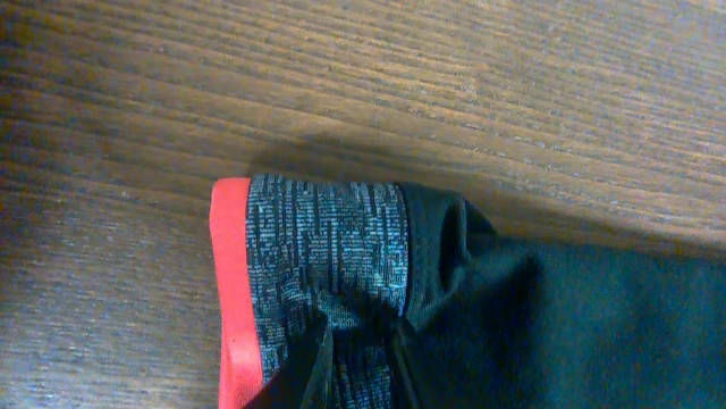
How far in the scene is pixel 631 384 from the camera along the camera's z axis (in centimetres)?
13.1

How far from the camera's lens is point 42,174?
0.317ft

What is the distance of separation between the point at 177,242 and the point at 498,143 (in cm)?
10.4

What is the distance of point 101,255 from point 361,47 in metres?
0.096

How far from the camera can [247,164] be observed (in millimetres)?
107

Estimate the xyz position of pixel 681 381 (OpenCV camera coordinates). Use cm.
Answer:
(11.7, 6.5, 13.5)

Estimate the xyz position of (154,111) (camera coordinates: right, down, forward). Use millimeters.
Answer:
(-59, -26, 103)

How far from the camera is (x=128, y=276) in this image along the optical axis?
10.0 centimetres

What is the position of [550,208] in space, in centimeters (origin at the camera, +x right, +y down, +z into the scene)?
(6.4, 0.1, 12.6)

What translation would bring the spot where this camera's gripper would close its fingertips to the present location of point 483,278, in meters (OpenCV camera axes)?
(0.039, -0.011, 0.020)

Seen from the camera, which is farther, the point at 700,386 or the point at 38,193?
the point at 700,386

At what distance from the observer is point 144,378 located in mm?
99

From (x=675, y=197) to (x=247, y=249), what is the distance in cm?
15.4

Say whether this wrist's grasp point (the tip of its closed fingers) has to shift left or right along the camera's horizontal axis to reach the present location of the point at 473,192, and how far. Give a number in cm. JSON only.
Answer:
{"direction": "right", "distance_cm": 3.7}

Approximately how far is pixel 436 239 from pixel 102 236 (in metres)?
0.091

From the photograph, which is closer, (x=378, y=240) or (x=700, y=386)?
(x=378, y=240)

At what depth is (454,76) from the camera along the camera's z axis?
122 mm

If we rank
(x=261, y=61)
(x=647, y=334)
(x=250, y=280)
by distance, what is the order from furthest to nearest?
1. (x=647, y=334)
2. (x=261, y=61)
3. (x=250, y=280)

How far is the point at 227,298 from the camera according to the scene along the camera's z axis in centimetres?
8.6

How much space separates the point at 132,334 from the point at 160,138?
2.14 inches

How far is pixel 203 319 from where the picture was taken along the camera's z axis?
10.3 centimetres

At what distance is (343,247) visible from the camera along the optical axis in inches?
3.52

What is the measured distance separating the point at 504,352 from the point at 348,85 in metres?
0.099

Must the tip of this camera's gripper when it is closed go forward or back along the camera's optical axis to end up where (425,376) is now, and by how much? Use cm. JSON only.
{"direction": "back", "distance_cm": 3.4}

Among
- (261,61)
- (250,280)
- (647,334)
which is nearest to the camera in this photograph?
(250,280)

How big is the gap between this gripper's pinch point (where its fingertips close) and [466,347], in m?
0.041

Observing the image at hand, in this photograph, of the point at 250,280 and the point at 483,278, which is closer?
the point at 250,280
